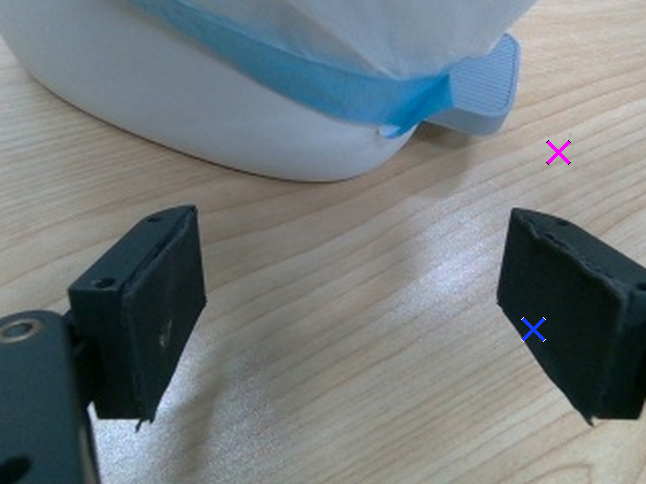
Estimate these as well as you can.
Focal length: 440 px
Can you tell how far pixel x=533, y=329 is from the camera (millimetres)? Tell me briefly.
About 95 millimeters.
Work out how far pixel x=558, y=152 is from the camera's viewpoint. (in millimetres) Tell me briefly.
About 211 millimeters.
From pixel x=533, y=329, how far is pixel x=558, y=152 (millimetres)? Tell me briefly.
Just about 148 millimeters.
